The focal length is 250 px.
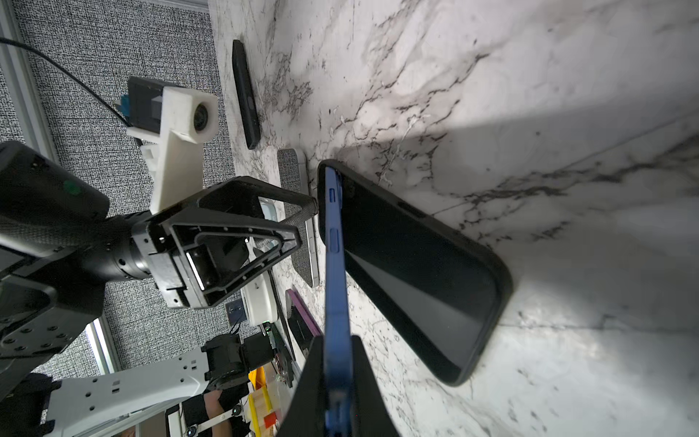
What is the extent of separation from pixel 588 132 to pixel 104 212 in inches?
11.18

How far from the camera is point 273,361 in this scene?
0.57m

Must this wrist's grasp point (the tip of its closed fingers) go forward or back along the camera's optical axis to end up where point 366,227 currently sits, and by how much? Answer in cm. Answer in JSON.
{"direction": "forward", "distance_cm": 6.6}

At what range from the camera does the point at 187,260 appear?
15.8 cm

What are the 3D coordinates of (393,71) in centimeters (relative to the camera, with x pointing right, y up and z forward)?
(2.9, 6.9, 13.0)

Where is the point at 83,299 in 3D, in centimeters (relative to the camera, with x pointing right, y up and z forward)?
(-21.7, -7.1, 20.7)

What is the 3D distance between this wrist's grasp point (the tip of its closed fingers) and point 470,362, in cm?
6.7

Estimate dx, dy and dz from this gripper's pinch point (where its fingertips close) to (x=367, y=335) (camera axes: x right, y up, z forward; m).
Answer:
(0.024, -0.046, 0.107)

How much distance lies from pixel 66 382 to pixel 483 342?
53.6 cm

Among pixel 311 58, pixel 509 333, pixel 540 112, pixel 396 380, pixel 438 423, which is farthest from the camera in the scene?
pixel 311 58

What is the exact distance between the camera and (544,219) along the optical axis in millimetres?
84

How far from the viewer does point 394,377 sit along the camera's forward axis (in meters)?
0.18

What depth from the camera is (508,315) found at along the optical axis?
0.327ft

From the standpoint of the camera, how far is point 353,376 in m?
0.07

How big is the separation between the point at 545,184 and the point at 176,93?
0.652ft

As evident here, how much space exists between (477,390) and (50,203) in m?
0.27

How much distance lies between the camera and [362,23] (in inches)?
5.71

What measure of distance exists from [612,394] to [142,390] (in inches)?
21.43

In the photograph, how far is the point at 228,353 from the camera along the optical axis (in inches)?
18.85

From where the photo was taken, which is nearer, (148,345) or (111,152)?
(111,152)

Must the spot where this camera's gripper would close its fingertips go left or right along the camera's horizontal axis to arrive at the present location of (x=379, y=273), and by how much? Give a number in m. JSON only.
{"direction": "right", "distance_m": 0.027}

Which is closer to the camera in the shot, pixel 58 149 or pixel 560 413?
pixel 560 413

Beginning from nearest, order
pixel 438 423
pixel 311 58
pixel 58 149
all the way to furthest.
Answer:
1. pixel 438 423
2. pixel 311 58
3. pixel 58 149

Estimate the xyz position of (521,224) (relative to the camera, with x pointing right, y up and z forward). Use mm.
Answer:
(67, -5, 90)

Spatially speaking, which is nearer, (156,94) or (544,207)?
(544,207)

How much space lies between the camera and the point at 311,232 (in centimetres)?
25.8

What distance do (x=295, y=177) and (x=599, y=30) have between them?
8.74 inches
